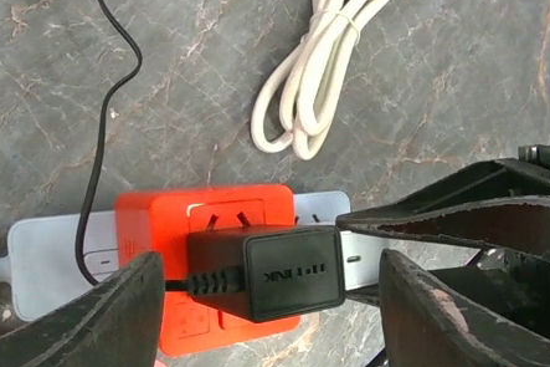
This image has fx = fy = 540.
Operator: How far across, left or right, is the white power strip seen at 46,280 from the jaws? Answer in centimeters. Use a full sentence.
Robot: The off-center distance of the white power strip seen at 46,280 from the gripper centerline is 9.6cm left.
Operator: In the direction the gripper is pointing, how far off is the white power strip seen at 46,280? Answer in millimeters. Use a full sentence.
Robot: Depth-wise, along the approach, the white power strip seen at 46,280 lies in front of the fingers by 37mm.
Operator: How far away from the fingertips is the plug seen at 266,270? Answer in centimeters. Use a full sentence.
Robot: The distance separating the plug seen at 266,270 from the fingertips is 1.0cm.
